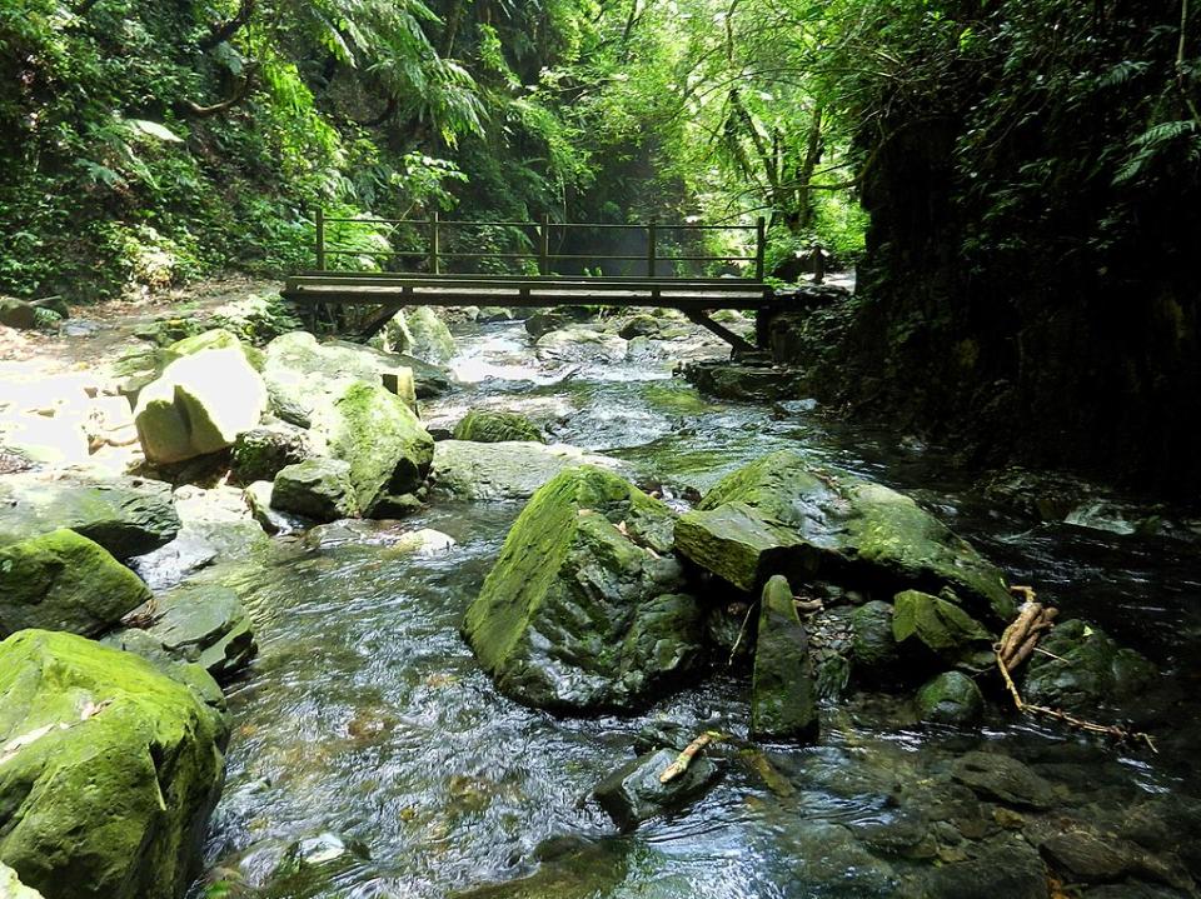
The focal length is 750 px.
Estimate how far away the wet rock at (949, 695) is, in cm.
336.3
